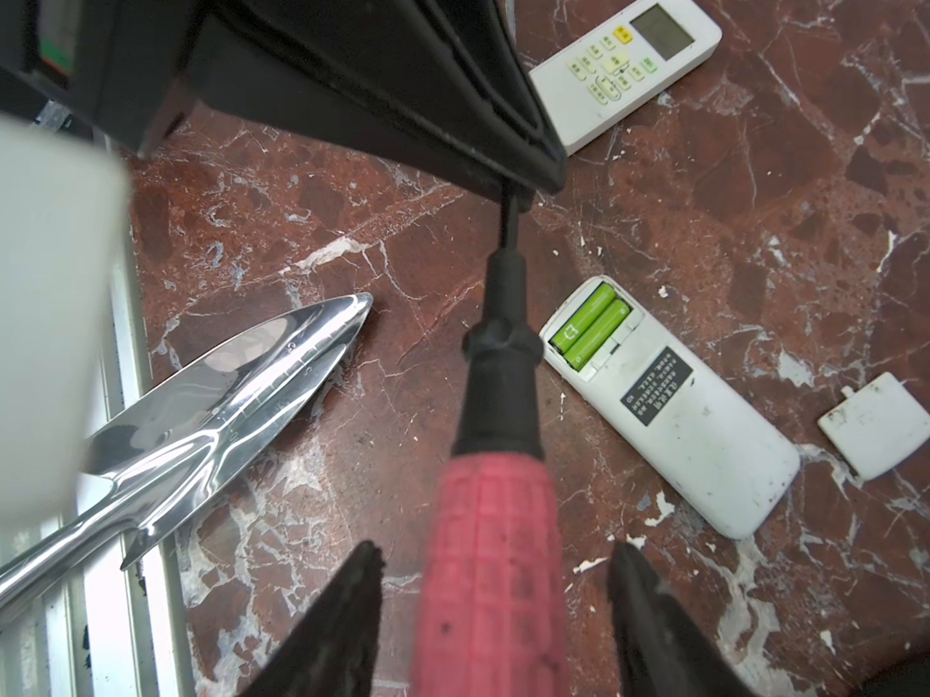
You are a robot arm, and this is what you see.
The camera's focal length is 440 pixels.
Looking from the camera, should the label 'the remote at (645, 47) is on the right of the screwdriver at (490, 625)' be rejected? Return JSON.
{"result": "no"}
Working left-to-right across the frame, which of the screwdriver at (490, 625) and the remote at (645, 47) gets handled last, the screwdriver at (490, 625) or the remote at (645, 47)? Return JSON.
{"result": "the remote"}
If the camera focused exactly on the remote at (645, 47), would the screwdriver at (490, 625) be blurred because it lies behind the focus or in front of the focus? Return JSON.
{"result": "in front of the focus"}
